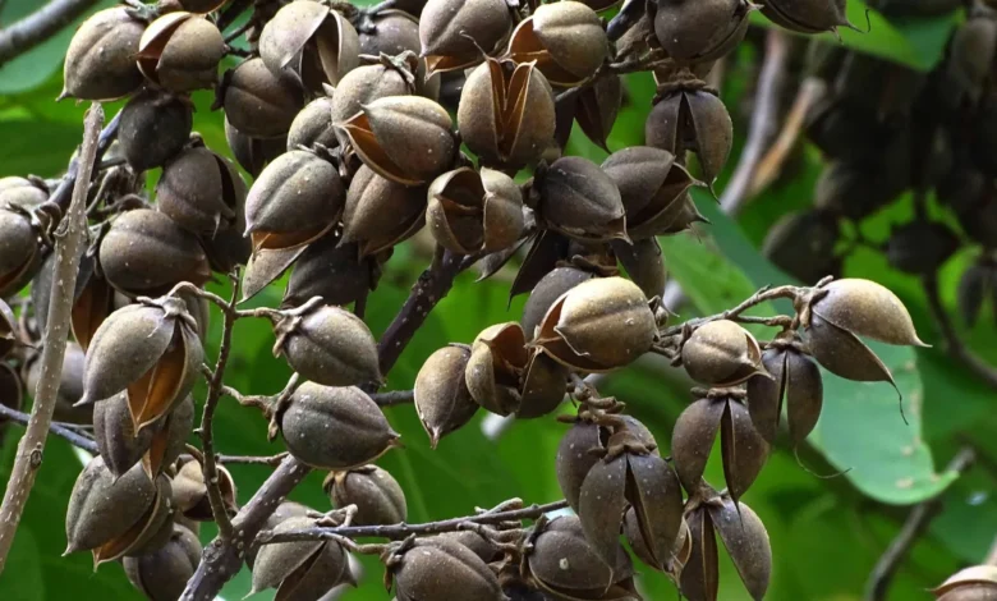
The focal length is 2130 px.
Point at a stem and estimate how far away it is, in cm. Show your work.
Location: (413, 528)
Endpoints: (257, 541), (566, 505)
Apparent size = √((566 - 257)² + (541 - 505)²) = 311 px
True size ≈ 9.0 cm
Depth = focal length · true size / apparent size = 2130 · 9.0 / 311 = 61.6 cm
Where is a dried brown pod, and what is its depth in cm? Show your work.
Location: (145, 358)
Endpoints: (85, 404), (185, 306)
Apparent size = √((185 - 85)² + (404 - 306)²) = 140 px
True size ≈ 3.8 cm
Depth = focal length · true size / apparent size = 2130 · 3.8 / 140 = 57.8 cm
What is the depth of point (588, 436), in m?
0.596
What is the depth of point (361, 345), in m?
0.587
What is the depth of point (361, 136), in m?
0.598
